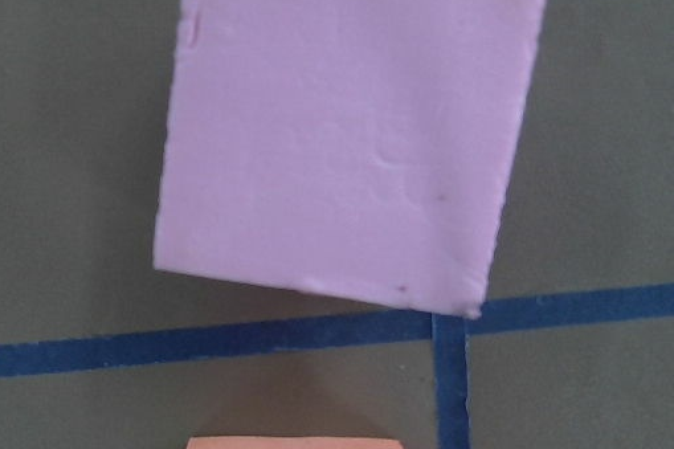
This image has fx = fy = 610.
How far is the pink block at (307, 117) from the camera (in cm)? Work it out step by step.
True size ≈ 6.1 cm
Endpoints: (171, 96), (515, 151)
Size in pixels = √((515 − 171)² + (151 − 96)²) = 348 px
Distance from the camera = focal length × true size ÷ size in pixels = 610 × 6.1 ÷ 348 = 10.7 cm
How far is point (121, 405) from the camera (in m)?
0.18
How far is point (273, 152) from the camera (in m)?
0.11
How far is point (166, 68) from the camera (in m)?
0.16
